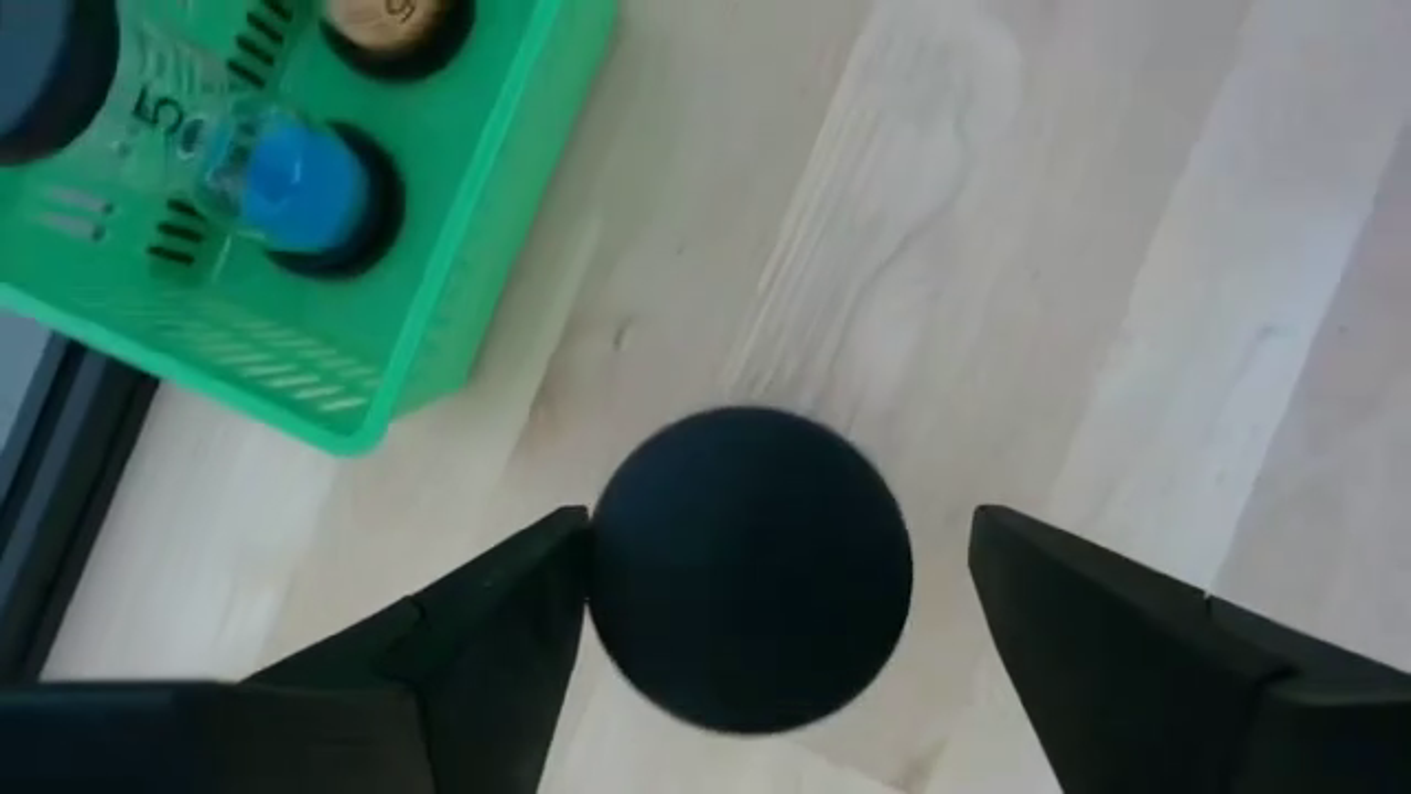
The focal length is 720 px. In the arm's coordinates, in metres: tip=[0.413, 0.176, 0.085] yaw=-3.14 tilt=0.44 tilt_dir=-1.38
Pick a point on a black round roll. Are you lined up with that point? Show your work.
Black round roll: at (752, 559)
Going straight down, the gripper lands at: (776, 529)
Error right in the image ~ -0.004 m
Error up in the image ~ -0.003 m
Image right, in the arm's axes = (cos(yaw), sin(yaw)) = (cos(-3.14), sin(-3.14)) = (-1.000, -0.002)
Image up, in the arm's axes = (-sin(yaw), cos(yaw)) = (0.002, -1.000)
Move = error right * image right + error up * image up = -0.004 * (-1.000, -0.002) + (-0.003) * (0.002, -1.000) = (0.004, 0.003) m
Target = tip + move = (0.413, 0.176) + (0.004, 0.003) = (0.417, 0.179) m
Distance to move = sqrt(0.004**2 + 0.003**2) = 0.005 m
Lined up (within 0.02 m)? 0.005 < 0.02, so yes
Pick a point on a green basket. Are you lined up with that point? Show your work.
Green basket: at (320, 353)
Going straight down, the gripper lands at: (776, 529)
Error right in the image ~ -0.127 m
Error up in the image ~ 0.041 m
Image right, in the arm's axes = (cos(yaw), sin(yaw)) = (cos(-3.14), sin(-3.14)) = (-1.000, -0.002)
Image up, in the arm's axes = (-sin(yaw), cos(yaw)) = (0.002, -1.000)
Move = error right * image right + error up * image up = -0.127 * (-1.000, -0.002) + 0.041 * (0.002, -1.000) = (0.127, -0.041) m
Target = tip + move = (0.413, 0.176) + (0.127, -0.041) = (0.540, 0.135) m
Distance to move = sqrt(0.127**2 + (-0.041)**2) = 0.133 m
Lined up (within 0.02 m)? 0.133 >= 0.02, so no
